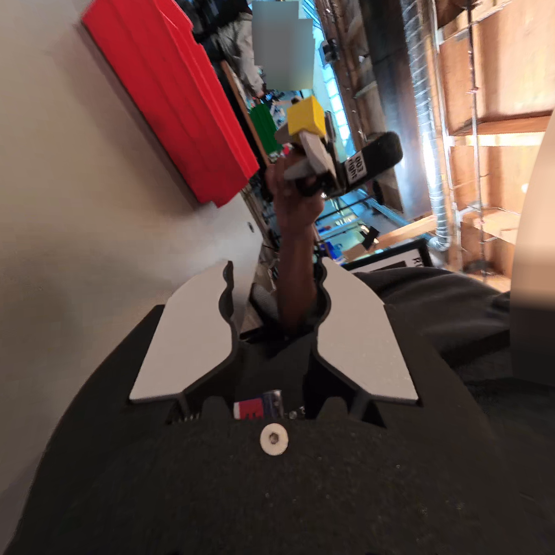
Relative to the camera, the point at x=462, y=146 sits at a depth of 351 centimeters.
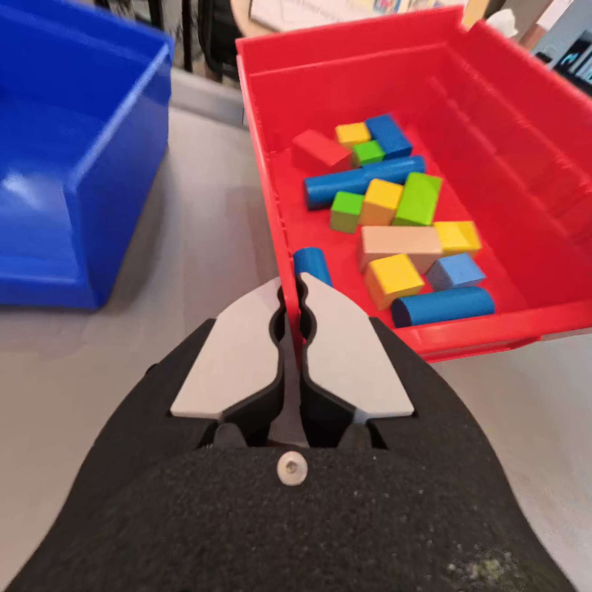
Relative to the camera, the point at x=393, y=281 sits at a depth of 18 centimeters.
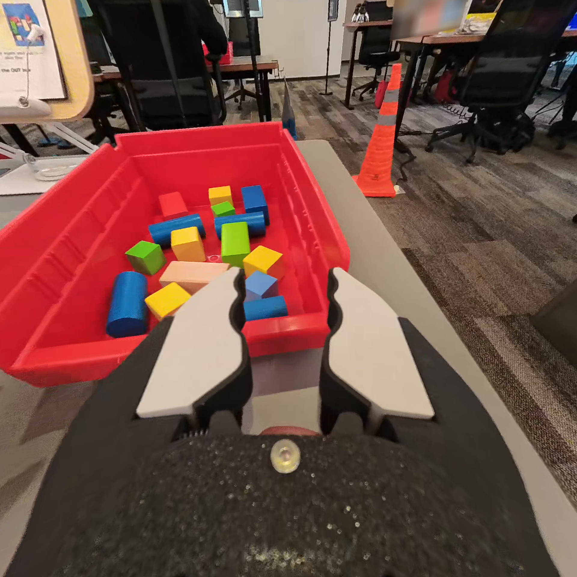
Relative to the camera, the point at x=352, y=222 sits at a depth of 34 centimeters.
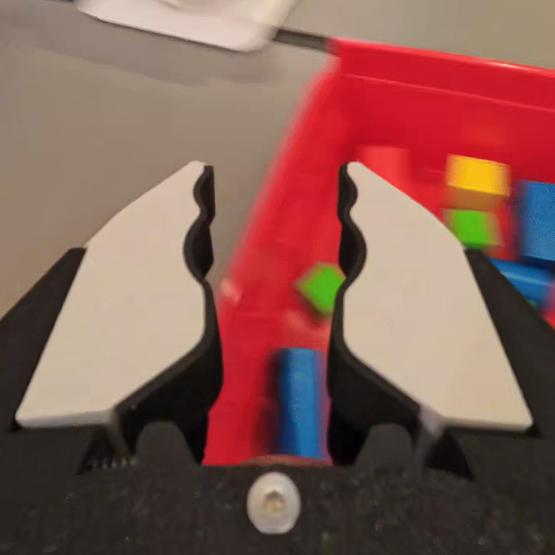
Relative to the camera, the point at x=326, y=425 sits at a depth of 27 centimeters.
